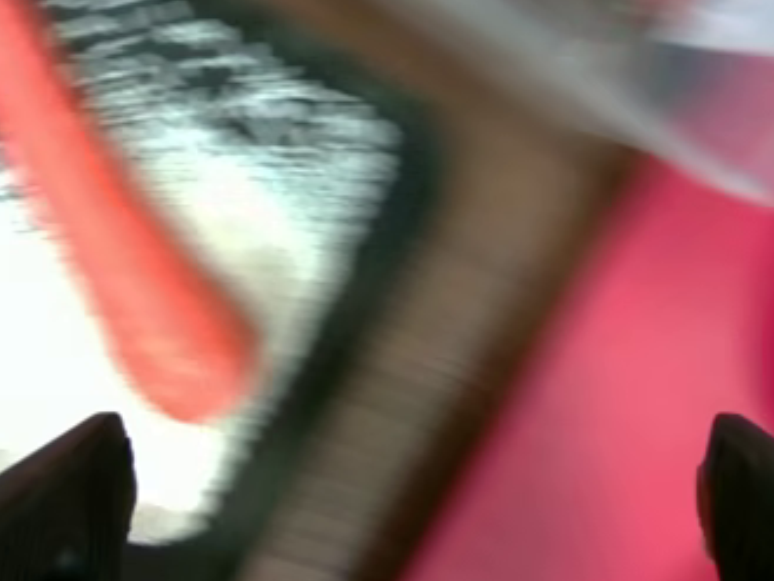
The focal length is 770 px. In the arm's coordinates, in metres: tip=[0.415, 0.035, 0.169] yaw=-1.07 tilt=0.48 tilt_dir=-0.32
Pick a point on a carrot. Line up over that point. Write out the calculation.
Carrot: at (179, 335)
Spot straight below the gripper: (237, 216)
Gap right in the image ≈ -0.021 m
Gap up in the image ≈ -0.028 m
Image right, in the arm's axes = (cos(yaw), sin(yaw)) = (cos(-1.07), sin(-1.07)) = (0.480, -0.877)
Image up, in the arm's axes = (-sin(yaw), cos(yaw)) = (0.877, 0.480)
Move = gap right × image right + gap up × image up = -0.021 × (0.480, -0.877) + (-0.028) × (0.877, 0.480) = (-0.035, 0.005) m
Target = tip + move = (0.415, 0.035) + (-0.035, 0.005) = (0.380, 0.040) m
Distance to move = √((-0.035)² + 0.005²) = 0.035 m
Lined up before the move (within 0.02 m)? 0.035 ≥ 0.02, so no
